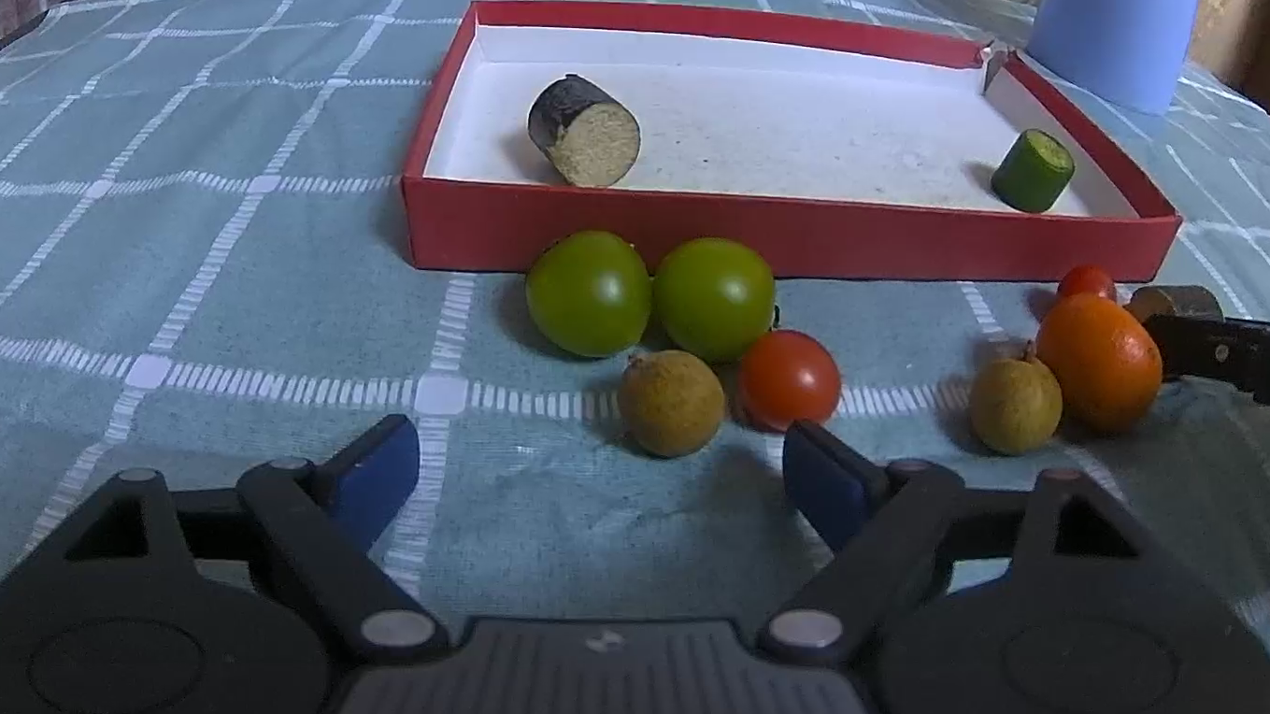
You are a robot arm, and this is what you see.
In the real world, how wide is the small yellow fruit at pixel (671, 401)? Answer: 1.0 in.
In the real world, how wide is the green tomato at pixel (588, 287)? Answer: 1.3 in.
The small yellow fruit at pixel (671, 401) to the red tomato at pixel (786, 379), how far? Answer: 1.2 in.
